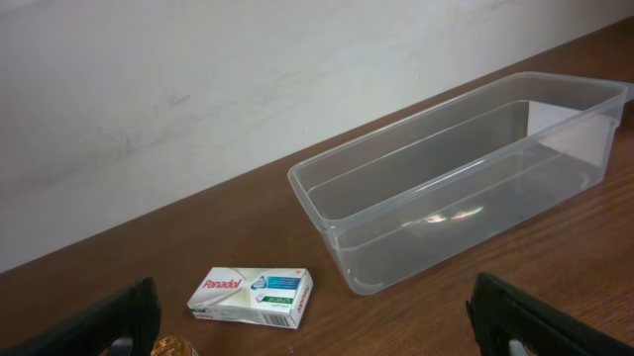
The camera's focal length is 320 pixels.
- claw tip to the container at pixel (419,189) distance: 180 millimeters
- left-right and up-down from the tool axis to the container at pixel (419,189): right 80 millimeters, down 48 millimeters
